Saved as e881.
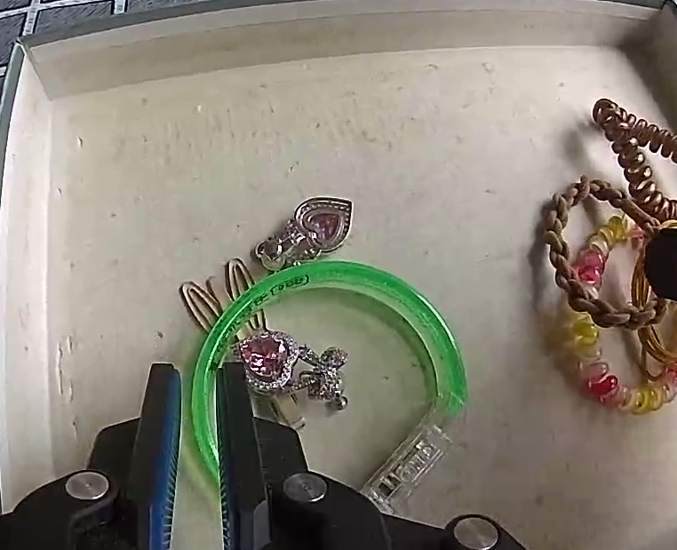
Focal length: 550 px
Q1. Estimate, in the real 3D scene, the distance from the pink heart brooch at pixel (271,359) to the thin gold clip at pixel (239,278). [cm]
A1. Approx. 2.9 cm

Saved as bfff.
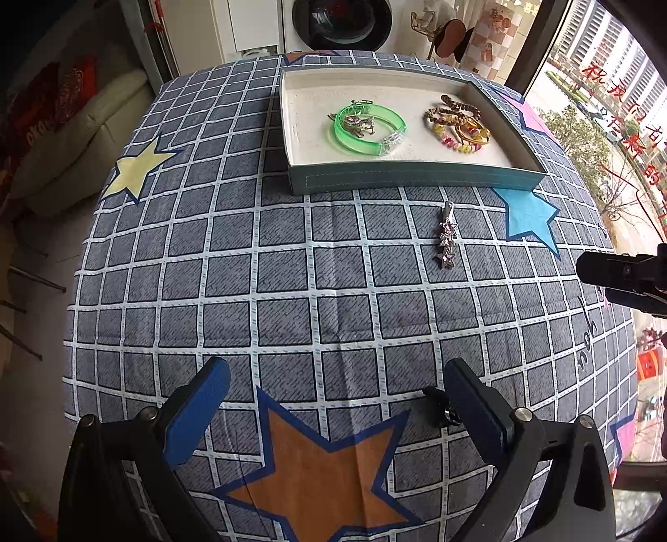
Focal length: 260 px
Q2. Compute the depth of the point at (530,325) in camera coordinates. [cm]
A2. Approx. 18.1 cm

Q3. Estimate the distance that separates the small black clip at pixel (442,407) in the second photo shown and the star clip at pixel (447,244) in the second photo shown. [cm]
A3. Approx. 12.6 cm

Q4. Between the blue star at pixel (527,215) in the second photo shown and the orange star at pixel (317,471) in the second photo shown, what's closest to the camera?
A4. The orange star

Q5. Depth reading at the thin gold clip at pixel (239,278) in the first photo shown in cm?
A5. Approx. 16.7 cm

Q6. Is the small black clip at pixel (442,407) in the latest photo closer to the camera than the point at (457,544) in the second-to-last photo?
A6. No

